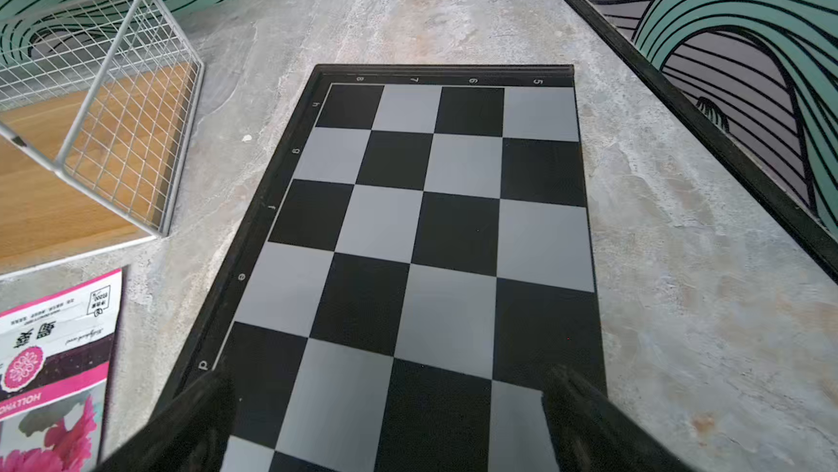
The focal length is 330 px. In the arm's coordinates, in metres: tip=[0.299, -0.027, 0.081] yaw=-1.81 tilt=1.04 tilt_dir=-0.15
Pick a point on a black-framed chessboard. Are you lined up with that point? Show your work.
Black-framed chessboard: at (401, 298)
Spot straight below the gripper: (403, 399)
Gap right in the image ~ 0.000 m
Gap up in the image ~ 0.041 m
Image right, in the arm's axes = (cos(yaw), sin(yaw)) = (cos(-1.81), sin(-1.81)) = (-0.237, -0.972)
Image up, in the arm's axes = (-sin(yaw), cos(yaw)) = (0.972, -0.237)
Move = gap right * image right + gap up * image up = 0.000 * (-0.237, -0.972) + 0.041 * (0.972, -0.237) = (0.040, -0.010) m
Goal = tip + move = (0.299, -0.027) + (0.040, -0.010) = (0.339, -0.037) m
Distance to move = sqrt(0.040**2 + (-0.010)**2) = 0.041 m
Lined up (within 0.02 m)? 0.041 >= 0.02, so no
